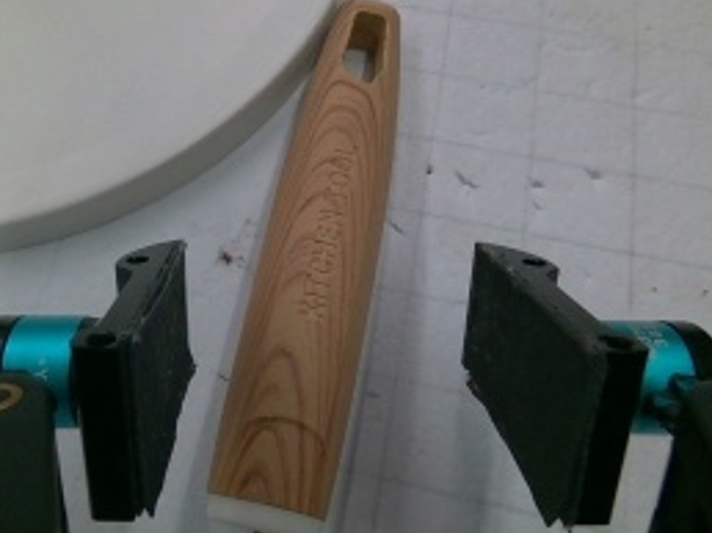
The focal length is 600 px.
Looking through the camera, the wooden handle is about 4 inches away.
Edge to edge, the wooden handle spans 1 inch.
